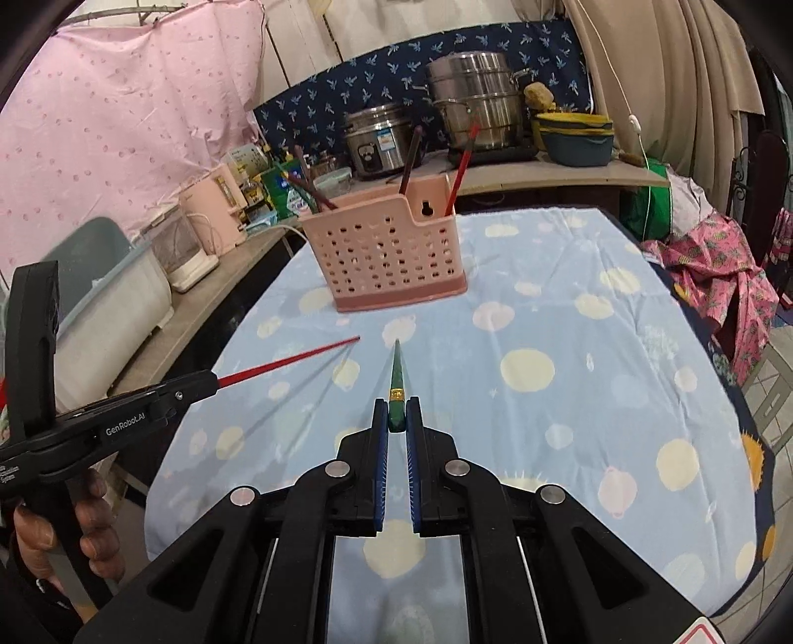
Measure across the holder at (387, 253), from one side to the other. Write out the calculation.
True span ≈ 16.1 cm
Opposite edges: (371, 188), (398, 306)
Span in pixels = √((398 − 371)² + (306 − 188)²) = 121 px
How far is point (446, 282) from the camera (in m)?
0.386
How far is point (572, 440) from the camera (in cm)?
20.9
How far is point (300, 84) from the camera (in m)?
0.950
